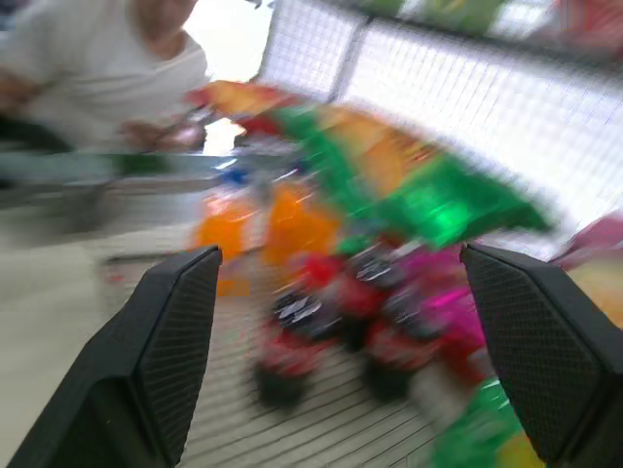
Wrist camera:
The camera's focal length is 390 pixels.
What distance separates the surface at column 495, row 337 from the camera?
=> The surface at column 495, row 337 sits about 85 mm away.
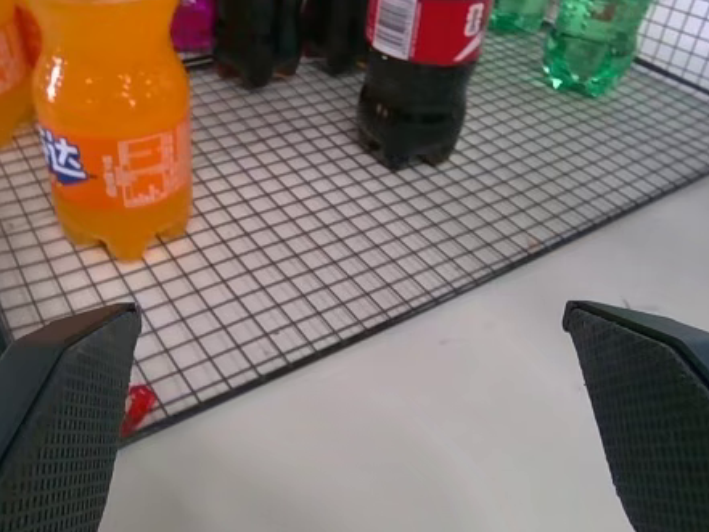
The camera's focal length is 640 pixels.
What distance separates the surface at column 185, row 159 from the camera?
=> The surface at column 185, row 159 sits about 264 mm away.
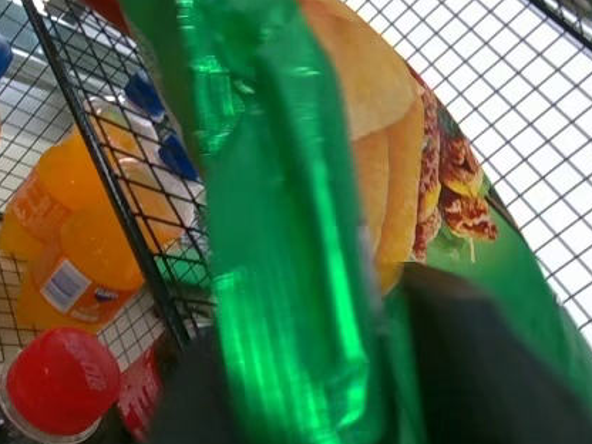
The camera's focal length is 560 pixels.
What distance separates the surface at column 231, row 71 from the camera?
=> The surface at column 231, row 71 sits about 79 mm away.
